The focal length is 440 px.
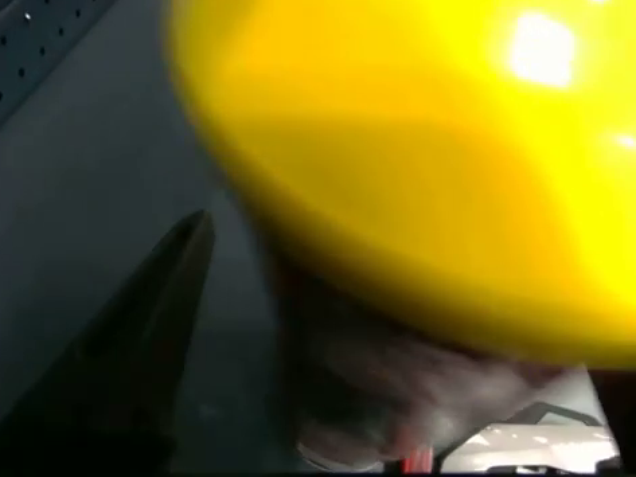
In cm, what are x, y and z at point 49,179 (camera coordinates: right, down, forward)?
(-16.7, -3.7, 28.6)

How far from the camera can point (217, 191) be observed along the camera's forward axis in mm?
285

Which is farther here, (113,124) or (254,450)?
(113,124)

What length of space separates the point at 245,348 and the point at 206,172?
0.12 m

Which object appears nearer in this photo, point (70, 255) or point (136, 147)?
point (70, 255)

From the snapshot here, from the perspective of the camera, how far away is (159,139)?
1.015 ft

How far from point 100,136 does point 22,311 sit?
12.8 centimetres

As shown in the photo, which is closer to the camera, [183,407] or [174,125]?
[183,407]

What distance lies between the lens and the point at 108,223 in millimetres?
268

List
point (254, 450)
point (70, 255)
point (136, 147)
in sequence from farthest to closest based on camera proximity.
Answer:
point (136, 147), point (70, 255), point (254, 450)

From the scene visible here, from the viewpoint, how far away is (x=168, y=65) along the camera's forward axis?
0.35m

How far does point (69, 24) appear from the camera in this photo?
0.36 meters

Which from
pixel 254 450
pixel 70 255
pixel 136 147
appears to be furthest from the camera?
pixel 136 147

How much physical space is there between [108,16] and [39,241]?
9.02 inches

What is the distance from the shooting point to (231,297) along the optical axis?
9.69 inches

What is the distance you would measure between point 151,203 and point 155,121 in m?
0.07

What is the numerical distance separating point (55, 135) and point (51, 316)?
5.37 inches

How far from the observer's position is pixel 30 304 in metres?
0.24

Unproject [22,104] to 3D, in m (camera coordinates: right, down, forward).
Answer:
(-0.208, -0.095, 0.325)

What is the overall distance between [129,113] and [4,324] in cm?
16.1

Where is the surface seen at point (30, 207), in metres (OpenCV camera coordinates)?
(-0.171, -0.018, 0.273)

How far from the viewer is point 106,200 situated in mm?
278

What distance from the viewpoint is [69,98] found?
1.080ft
